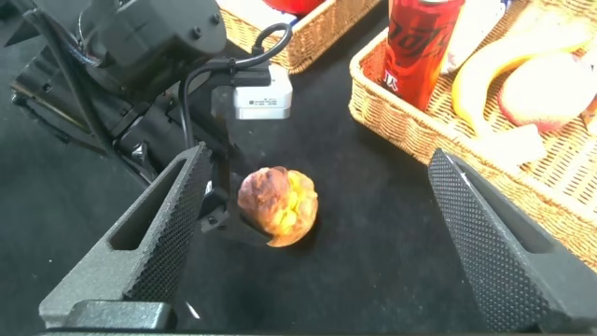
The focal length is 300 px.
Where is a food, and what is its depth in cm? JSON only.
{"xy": [276, 192], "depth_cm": 27.1}
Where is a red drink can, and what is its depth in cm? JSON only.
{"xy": [423, 19], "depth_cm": 23.2}
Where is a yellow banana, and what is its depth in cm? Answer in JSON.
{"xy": [505, 54], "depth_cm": 33.5}
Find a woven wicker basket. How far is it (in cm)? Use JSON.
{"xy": [396, 121], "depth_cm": 30.8}
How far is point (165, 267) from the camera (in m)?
0.086
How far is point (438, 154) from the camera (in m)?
0.120
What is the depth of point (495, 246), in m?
0.085
